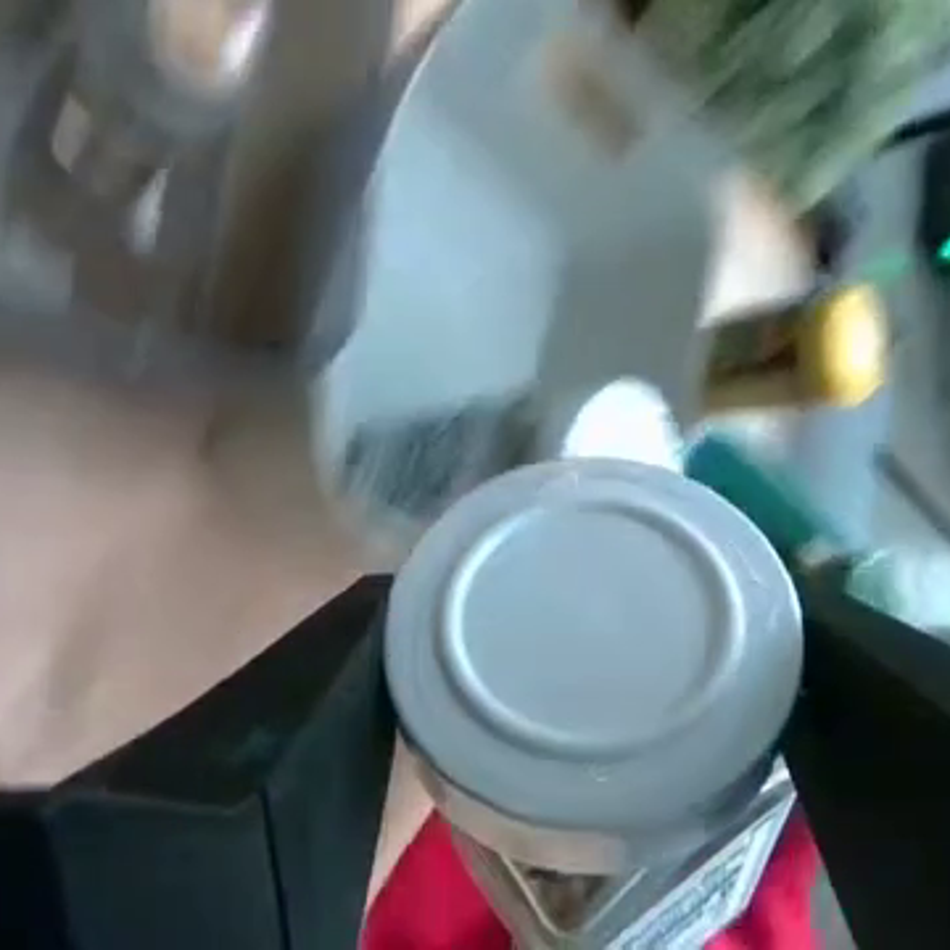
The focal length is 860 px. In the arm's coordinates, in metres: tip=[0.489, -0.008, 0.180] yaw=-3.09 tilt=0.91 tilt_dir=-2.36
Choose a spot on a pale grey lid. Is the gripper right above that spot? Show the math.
Pale grey lid: at (592, 629)
Going straight down, the gripper lands at: (573, 621)
Gap right in the image ≈ -0.013 m (measured in the arm's xy plane; from this camera angle, the point appears right of the landing spot)
Gap up in the image ≈ -0.001 m
Image right, in the arm's axes = (cos(yaw), sin(yaw)) = (cos(-3.09), sin(-3.09)) = (-0.999, -0.052)
Image up, in the arm's axes = (-sin(yaw), cos(yaw)) = (0.052, -0.999)
Move = gap right × image right + gap up × image up = -0.013 × (-0.999, -0.052) + (-0.001) × (0.052, -0.999) = (0.013, 0.002) m
New position = tip + move = (0.489, -0.008) + (0.013, 0.002) = (0.502, -0.006) m
Distance to move = √(0.013² + 0.002²) = 0.013 m
Lined up (within 0.02 m)? 0.013 < 0.02, so yes
